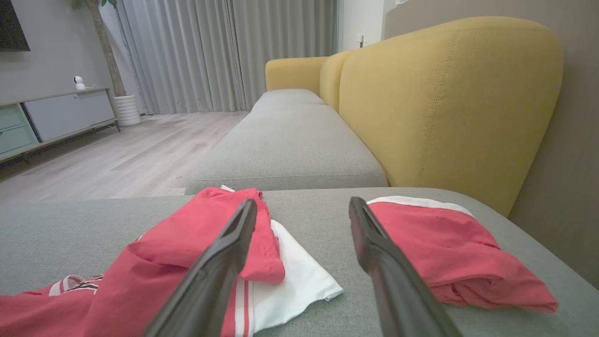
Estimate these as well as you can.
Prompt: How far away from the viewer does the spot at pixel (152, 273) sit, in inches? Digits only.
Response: 7.4

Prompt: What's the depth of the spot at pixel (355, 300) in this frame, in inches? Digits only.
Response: 8.8

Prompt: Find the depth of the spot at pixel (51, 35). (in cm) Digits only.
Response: 205.0

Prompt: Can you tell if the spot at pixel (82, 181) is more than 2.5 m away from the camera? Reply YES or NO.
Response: NO.

